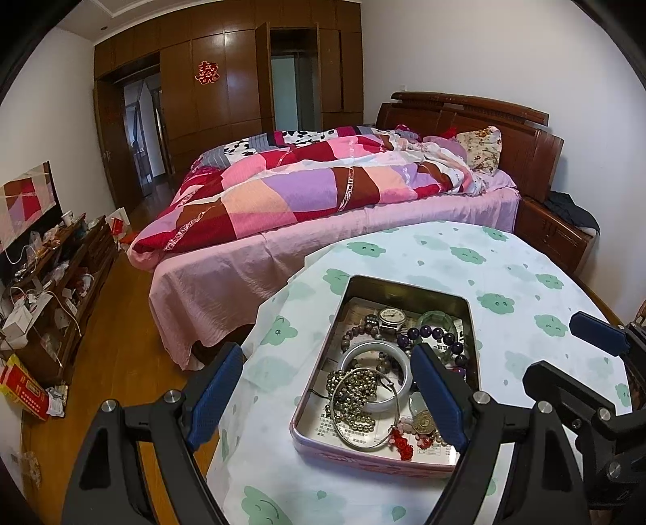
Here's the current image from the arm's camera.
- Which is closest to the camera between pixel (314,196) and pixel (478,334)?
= pixel (478,334)
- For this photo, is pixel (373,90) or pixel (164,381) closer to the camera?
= pixel (164,381)
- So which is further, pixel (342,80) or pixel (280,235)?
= pixel (342,80)
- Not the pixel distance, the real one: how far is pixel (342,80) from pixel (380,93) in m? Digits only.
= 0.552
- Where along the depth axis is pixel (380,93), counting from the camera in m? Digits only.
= 2.482
